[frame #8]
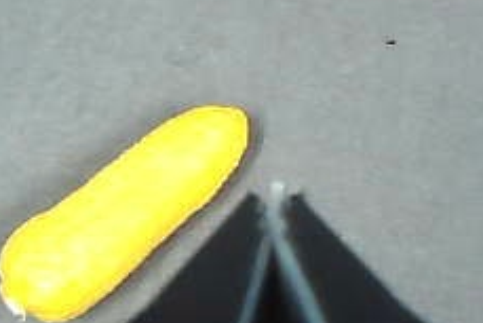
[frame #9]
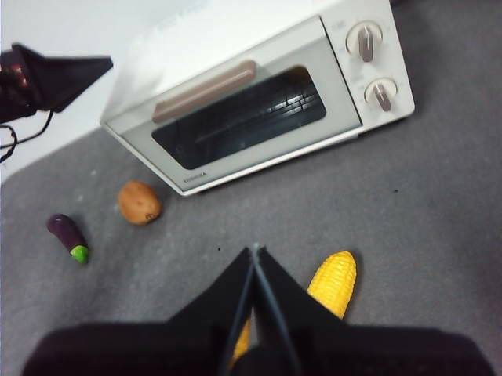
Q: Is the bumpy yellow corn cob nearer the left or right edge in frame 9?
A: right
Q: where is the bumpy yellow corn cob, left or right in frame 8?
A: left
